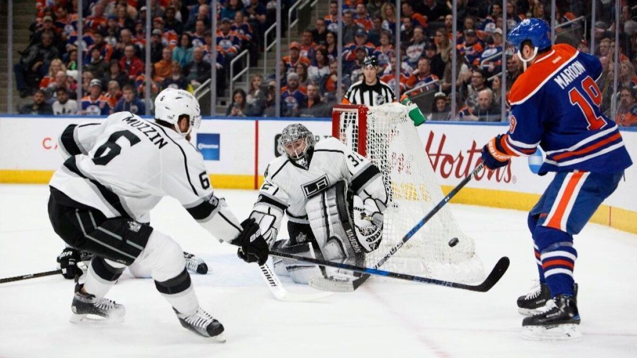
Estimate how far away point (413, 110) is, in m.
9.404
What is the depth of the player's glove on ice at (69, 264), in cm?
847.9
